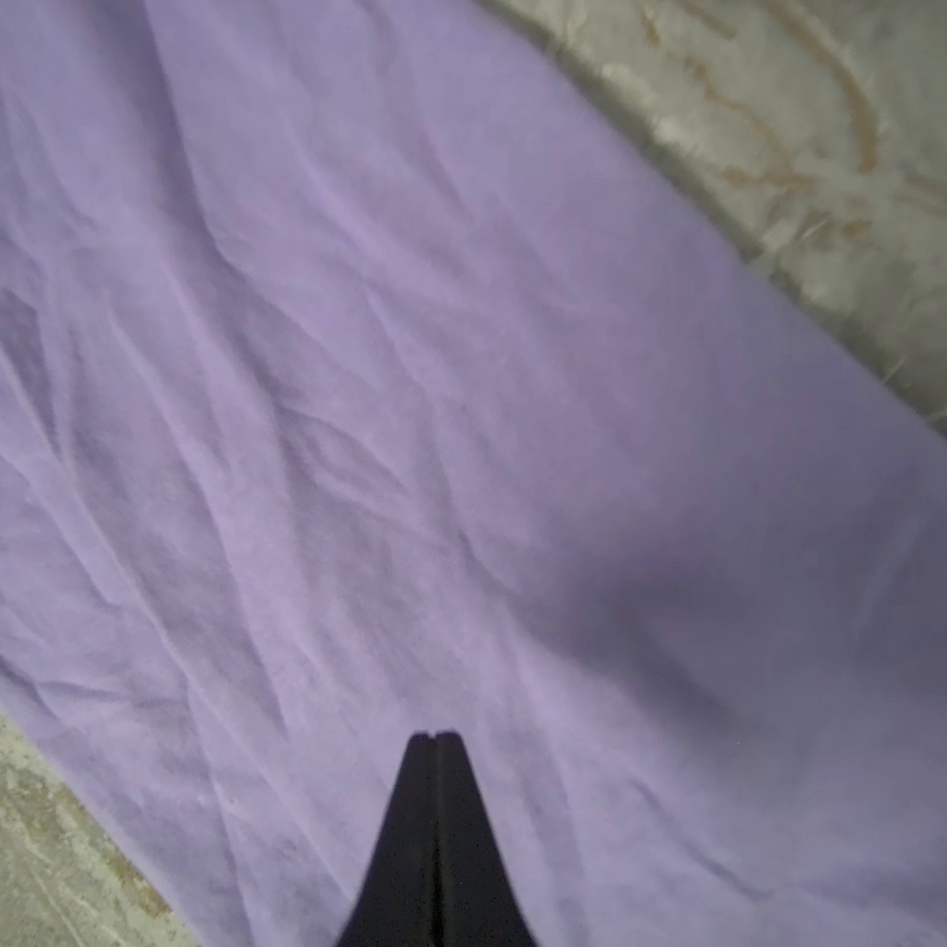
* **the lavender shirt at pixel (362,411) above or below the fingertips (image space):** above
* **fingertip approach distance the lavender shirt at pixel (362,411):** 63 mm
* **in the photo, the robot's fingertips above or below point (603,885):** above
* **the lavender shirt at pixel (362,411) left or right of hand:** left
